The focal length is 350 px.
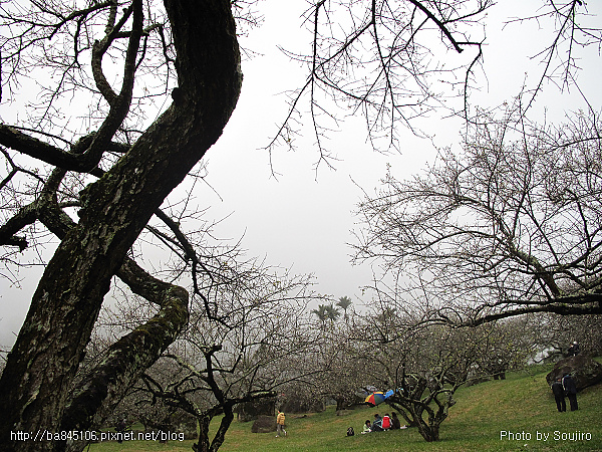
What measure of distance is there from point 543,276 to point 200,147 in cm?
533

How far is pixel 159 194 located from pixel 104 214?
0.30m

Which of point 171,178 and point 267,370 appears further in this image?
point 267,370

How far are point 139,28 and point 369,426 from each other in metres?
18.2

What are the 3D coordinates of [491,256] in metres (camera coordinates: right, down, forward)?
(2.73, 0.44, 5.03)

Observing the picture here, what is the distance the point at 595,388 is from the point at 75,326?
1902 centimetres

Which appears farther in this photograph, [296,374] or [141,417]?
[296,374]

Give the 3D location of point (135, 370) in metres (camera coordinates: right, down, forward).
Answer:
(-0.98, 0.85, 2.08)

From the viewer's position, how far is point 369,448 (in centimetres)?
1130

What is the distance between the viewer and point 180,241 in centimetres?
374

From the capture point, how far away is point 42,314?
165 centimetres

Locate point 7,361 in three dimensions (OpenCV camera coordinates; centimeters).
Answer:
(-130, 60, 155)

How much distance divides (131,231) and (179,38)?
1.06 metres

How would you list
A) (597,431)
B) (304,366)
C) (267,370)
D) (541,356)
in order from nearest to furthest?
(597,431)
(267,370)
(304,366)
(541,356)

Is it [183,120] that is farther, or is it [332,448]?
[332,448]

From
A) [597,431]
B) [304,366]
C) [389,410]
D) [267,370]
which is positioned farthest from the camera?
[389,410]

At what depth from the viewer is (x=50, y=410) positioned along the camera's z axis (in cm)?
153

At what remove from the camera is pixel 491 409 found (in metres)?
15.9

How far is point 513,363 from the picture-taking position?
38.2ft

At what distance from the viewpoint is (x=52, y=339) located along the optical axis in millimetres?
1624

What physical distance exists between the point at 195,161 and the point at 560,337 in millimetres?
27556

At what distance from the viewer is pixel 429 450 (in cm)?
930

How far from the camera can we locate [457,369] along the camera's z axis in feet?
38.1
